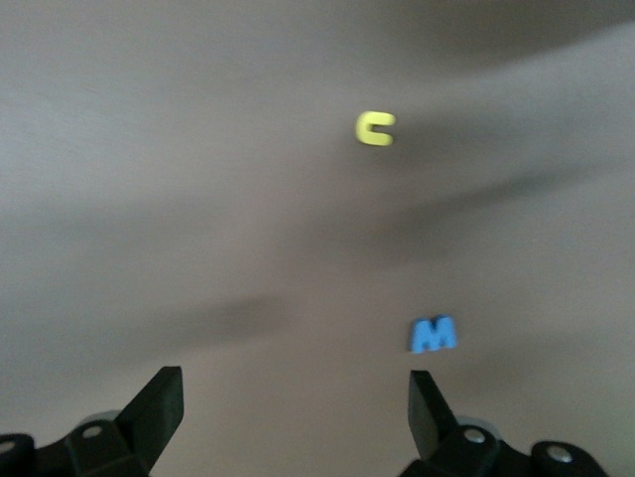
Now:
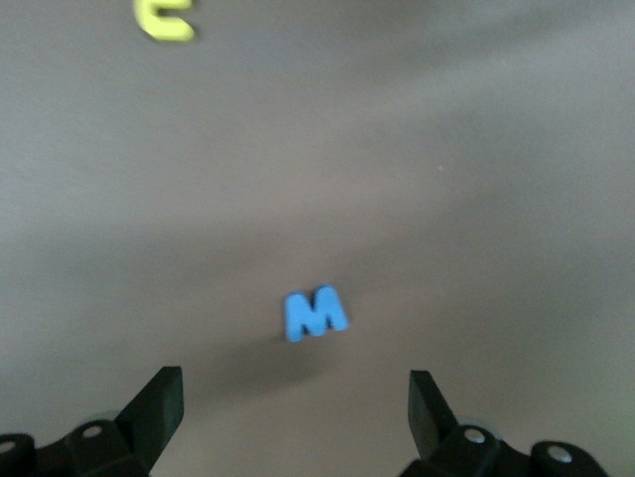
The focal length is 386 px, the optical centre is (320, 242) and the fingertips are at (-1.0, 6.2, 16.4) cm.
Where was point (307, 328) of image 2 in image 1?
[427, 344]
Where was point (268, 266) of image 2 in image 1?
[406, 299]
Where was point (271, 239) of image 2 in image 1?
[412, 281]
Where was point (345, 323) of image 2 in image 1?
[455, 343]
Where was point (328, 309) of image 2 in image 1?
[445, 332]
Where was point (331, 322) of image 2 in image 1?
[445, 341]
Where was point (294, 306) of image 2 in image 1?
[420, 328]
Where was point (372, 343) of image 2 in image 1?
[470, 358]
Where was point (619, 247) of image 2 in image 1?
out of view
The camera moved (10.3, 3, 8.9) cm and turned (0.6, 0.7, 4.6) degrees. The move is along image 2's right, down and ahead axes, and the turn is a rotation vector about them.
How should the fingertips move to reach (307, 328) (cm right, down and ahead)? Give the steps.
Same point in image 1: (427, 344)
Lens distortion: small
With the camera's turn undone = (427, 344) rotated by (-0.6, -0.7, -4.6) degrees = (430, 339)
Shift in x = 430 − 307 = 123 px
Pixels from centre = 430 − 320 = 110 px
Depth = (focal length × move right − pixels from centre × move ahead) ÷ shift = (386 × 10.3 − 110 × 8.9) ÷ 123 = (3975.8 − 979) ÷ 123 = 2996.8 ÷ 123 = 24.4 cm
Right of the camera = (x − centre x) × depth ÷ focal length = (307 − 320) × 24.4 ÷ 386 = -0.8 cm
Down from the camera = (y − centre y) × depth ÷ focal length = (328 − 242) × 24.4 ÷ 386 = 5.4 cm
Offset = (right, down, depth) − fingertips = (-0.8, 5.4, 24.4) − (-1.0, 6.2, 16.4) = (0.2, -0.8, 8.0) cm
Would closing now pinch that exact spot? no
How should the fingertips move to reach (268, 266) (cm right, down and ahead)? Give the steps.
Same point in image 1: (406, 299)
Lens distortion: small
With the camera's turn undone = (406, 299) rotated by (-0.6, -0.7, -4.6) degrees = (406, 296)
Shift in x = 406 − 268 = 138 px
Pixels from centre = 406 − 320 = 86 px
Depth = (focal length × move right − pixels from centre × move ahead) ÷ shift = (386 × 10.3 − 86 × 8.9) ÷ 138 = (3975.8 − 765.4) ÷ 138 = 3210.4 ÷ 138 = 23.3 cm
Right of the camera = (x − centre x) × depth ÷ focal length = (268 − 320) × 23.3 ÷ 386 = -3.1 cm
Down from the camera = (y − centre y) × depth ÷ focal length = (266 − 242) × 23.3 ÷ 386 = 1.4 cm
Offset = (right, down, depth) − fingertips = (-3.1, 1.4, 23.3) − (-1.0, 6.2, 16.4) = (-2.1, -4.8, 6.9) cm
Would closing now pinch that exact spot? no
